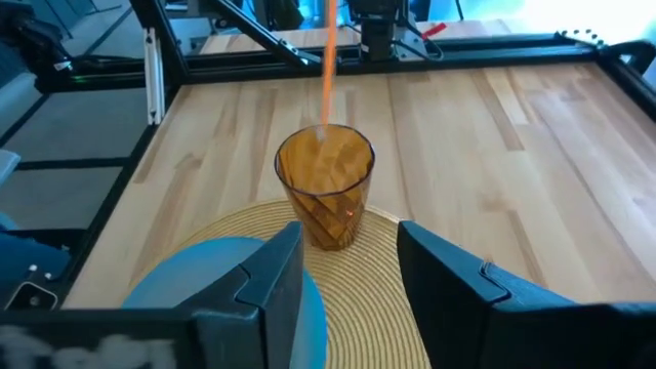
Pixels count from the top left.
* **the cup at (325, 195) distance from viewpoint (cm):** 26.9
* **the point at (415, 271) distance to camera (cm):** 9.1
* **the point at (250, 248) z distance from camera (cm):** 30.1
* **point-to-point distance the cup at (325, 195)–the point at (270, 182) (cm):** 18.2
